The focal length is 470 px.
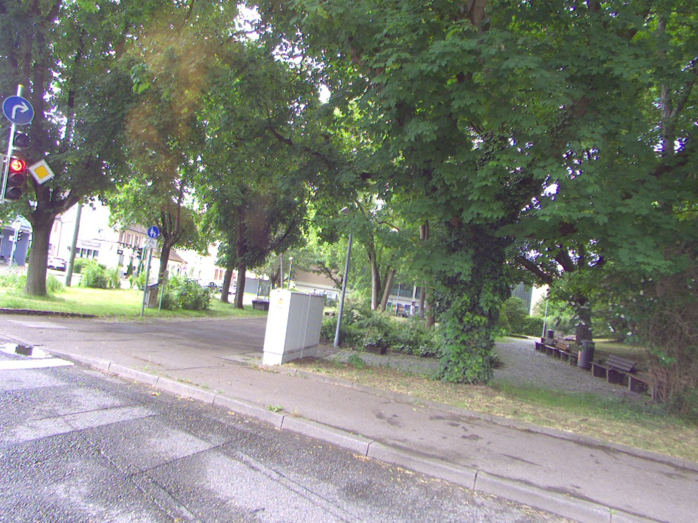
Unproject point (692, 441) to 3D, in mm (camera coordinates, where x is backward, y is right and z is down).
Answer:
(-6766, 4694, 2392)

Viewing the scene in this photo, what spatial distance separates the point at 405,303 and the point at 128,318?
57.6m

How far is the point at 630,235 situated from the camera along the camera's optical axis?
6.54 meters

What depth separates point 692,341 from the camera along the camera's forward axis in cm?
787

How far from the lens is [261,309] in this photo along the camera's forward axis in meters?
29.7

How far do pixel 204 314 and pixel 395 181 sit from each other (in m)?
13.8

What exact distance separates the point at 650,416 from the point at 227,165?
1110 centimetres

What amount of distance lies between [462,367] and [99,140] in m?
10.1

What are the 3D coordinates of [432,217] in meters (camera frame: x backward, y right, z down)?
(-7.41, 1.27, -0.65)

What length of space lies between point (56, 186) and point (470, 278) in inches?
513

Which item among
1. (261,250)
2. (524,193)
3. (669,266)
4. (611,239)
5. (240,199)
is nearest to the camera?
(669,266)

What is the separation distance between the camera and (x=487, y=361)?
28.3 ft

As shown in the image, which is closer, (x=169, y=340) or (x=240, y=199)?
(x=169, y=340)

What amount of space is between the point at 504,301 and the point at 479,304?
1.46ft

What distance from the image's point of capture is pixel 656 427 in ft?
24.7

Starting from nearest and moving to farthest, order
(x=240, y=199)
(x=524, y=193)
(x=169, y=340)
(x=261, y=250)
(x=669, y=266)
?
(x=669, y=266) → (x=524, y=193) → (x=169, y=340) → (x=240, y=199) → (x=261, y=250)

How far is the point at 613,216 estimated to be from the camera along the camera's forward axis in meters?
7.13

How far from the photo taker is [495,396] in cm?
797

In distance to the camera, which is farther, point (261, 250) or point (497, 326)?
point (261, 250)

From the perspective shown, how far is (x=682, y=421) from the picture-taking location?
26.2 ft

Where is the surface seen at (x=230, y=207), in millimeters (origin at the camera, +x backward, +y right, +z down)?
(-22969, -5885, -2571)

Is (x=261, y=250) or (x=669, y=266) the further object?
(x=261, y=250)

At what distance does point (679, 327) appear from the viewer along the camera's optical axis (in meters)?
7.90
